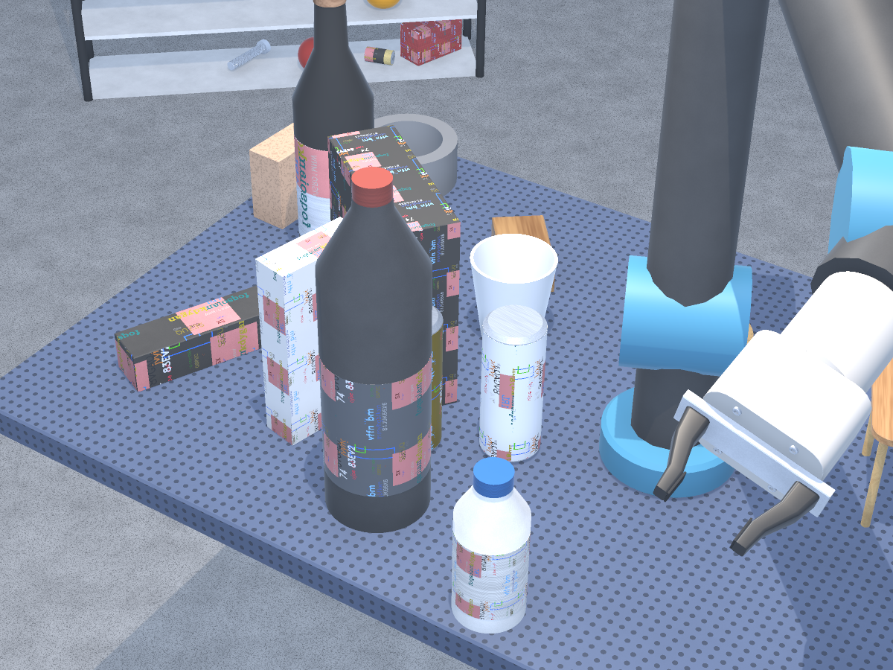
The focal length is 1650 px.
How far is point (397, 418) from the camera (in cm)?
127.1
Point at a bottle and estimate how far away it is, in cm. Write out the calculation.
Pixel: (490, 550)
Edges: (452, 543), (529, 547)
Size in pixels = sqrt((529 - 452)**2 + (547 - 543)**2) = 77 px
Actual size ~ 5.7 cm
Distance from the camera = focal length * actual size / size in pixels = 1650 * 5.7 / 77 = 122.1 cm
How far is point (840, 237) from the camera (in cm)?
93.4
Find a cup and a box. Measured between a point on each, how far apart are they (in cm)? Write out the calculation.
Cup: pixel (512, 266), depth ~ 155.1 cm
Box: pixel (190, 339), depth ~ 148.0 cm
Offset across the image ~ 30.0 cm
Depth offset = 155.1 - 148.0 = 7.1 cm
Total distance = sqrt(offset across the image**2 + depth offset**2) = sqrt(30.0**2 + 7.1**2) = 30.8 cm
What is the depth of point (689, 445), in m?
0.84
